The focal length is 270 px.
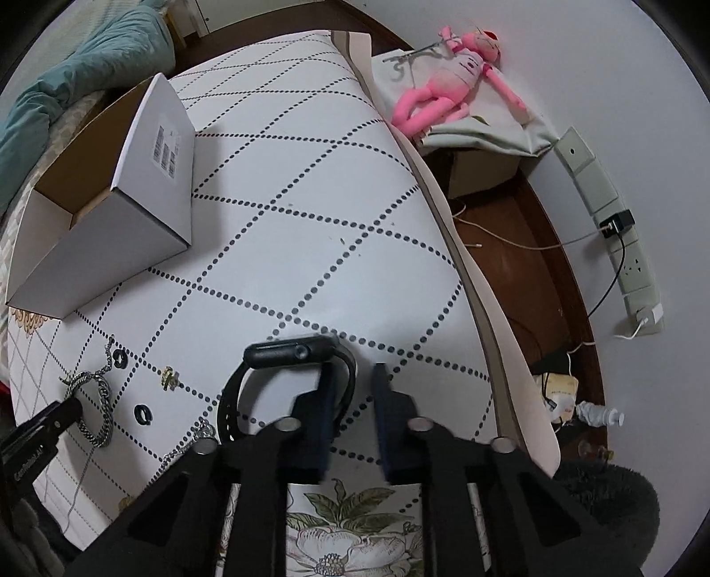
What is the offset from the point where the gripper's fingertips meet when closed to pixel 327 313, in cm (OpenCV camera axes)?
(-1.4, -3.1, 0.6)

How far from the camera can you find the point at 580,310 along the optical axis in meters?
0.498

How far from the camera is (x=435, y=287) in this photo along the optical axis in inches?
5.36

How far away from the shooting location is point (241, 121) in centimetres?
16.7

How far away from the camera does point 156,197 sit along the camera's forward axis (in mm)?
107

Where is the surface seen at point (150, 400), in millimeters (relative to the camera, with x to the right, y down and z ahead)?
(-125, 61, 127)

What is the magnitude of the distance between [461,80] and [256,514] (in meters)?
0.718

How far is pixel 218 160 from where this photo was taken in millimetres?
159

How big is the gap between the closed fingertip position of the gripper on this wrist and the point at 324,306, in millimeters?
38

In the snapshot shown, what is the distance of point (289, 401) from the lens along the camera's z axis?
0.417ft

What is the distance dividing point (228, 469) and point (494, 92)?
759mm

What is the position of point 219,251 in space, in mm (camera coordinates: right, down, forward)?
(-77, -29, 144)

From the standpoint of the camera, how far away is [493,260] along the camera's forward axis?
0.590m

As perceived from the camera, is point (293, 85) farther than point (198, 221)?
Yes

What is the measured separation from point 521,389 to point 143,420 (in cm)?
24.9

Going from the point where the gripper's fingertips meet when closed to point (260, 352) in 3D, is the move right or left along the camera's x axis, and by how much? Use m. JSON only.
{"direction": "left", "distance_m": 0.037}

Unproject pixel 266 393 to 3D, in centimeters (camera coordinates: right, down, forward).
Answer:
(-4.4, 4.6, 12.8)

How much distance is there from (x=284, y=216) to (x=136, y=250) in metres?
0.093

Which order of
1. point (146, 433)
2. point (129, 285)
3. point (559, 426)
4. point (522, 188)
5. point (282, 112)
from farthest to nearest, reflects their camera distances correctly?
point (522, 188)
point (559, 426)
point (282, 112)
point (129, 285)
point (146, 433)

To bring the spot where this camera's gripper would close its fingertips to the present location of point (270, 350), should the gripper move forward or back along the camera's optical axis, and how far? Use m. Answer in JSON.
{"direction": "back", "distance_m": 0.028}

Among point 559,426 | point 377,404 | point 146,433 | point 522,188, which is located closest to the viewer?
point 377,404

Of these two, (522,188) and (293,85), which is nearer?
(293,85)

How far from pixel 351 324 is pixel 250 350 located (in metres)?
0.051

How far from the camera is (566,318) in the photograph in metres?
0.550

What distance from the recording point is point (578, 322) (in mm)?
509

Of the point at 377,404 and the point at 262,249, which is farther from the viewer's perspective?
the point at 262,249
